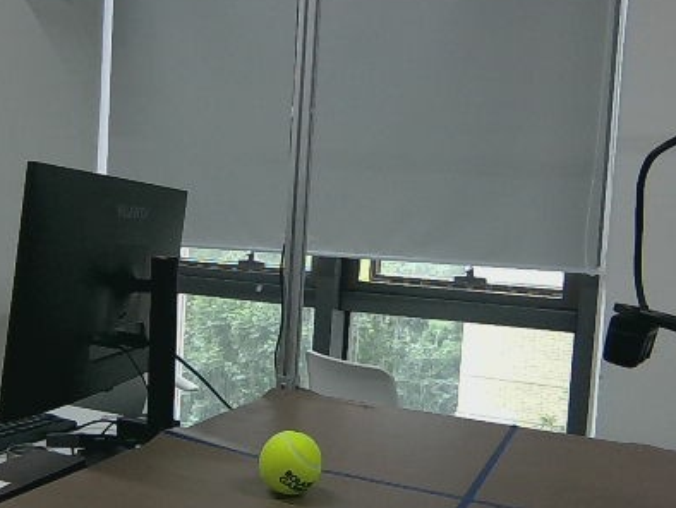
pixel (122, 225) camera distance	1.15 meters.
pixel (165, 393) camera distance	1.15 meters.
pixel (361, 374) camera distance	2.04 meters.
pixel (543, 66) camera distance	2.43 meters.
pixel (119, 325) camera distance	1.17 meters.
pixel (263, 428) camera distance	1.11 meters.
